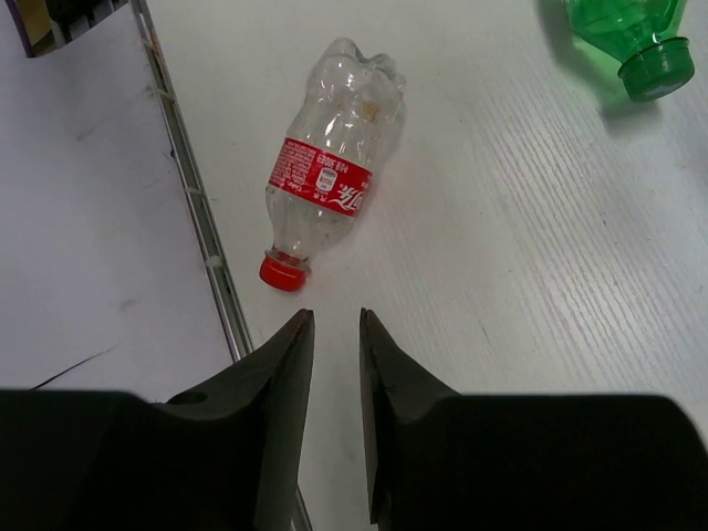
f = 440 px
Turning the picture a quarter turn clockwise, is the green bottle at (633, 30) then below or above the red-labelled bottle at (318, 185)?
below
To increase the gap between the red-labelled bottle at (318, 185) and the green bottle at (633, 30) by moving only the red-labelled bottle at (318, 185), do I sweep it left or right in the image?
left
Suppose a haze effect is added that grows stronger toward the top of the picture; which of the green bottle at (633, 30) or the red-labelled bottle at (318, 185) looks hazier?
the green bottle
